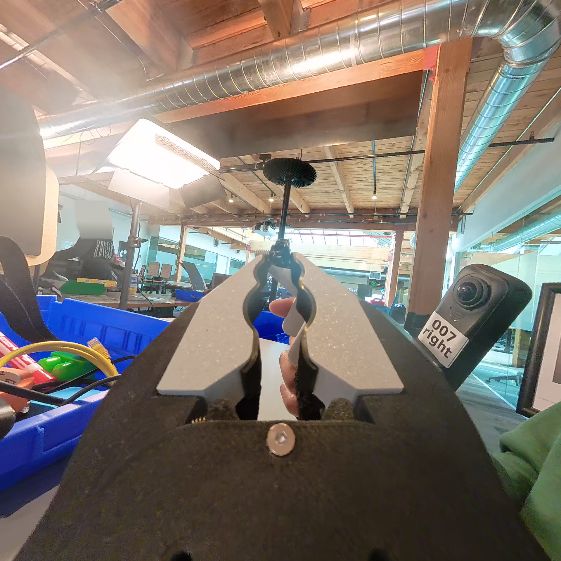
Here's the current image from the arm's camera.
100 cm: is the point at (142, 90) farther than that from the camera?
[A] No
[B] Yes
[B] Yes
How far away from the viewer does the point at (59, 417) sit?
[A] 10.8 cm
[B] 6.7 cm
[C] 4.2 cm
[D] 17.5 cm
[D] 17.5 cm
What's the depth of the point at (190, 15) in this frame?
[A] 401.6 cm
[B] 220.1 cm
[B] 220.1 cm
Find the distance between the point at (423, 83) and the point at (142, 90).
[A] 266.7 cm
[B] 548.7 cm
[A] 266.7 cm
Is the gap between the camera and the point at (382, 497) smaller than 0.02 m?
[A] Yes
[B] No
[B] No
